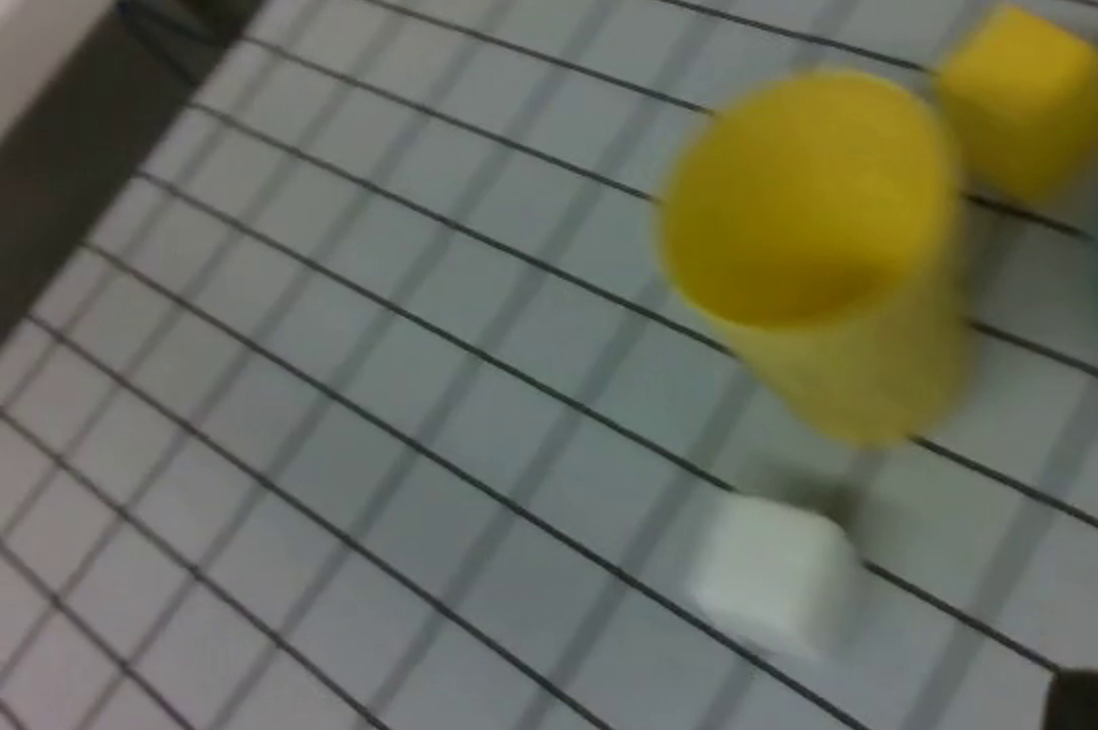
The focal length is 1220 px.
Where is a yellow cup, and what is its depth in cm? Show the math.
Pixel: (808, 211)
Endpoints: (803, 76), (819, 429)
Size in pixels = sqrt((819 - 803)^2 + (429 - 76)^2) = 353 px
True size ≈ 9.7 cm
Depth = focal length * true size / size in pixels = 1220 * 9.7 / 353 = 33.5 cm
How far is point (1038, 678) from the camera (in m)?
0.308
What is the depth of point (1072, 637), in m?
0.307
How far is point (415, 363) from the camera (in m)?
0.425
